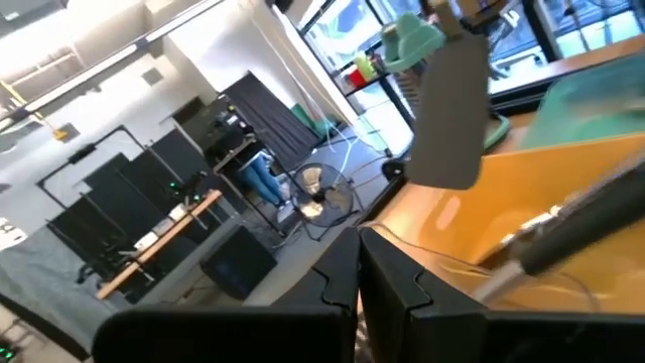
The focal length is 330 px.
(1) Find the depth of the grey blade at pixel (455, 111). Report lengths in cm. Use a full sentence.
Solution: The grey blade at pixel (455, 111) lies at roughly 24.4 cm from the camera.
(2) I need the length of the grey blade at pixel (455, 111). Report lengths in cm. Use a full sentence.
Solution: A ruler laid along the grey blade at pixel (455, 111) would read about 12.1 cm.
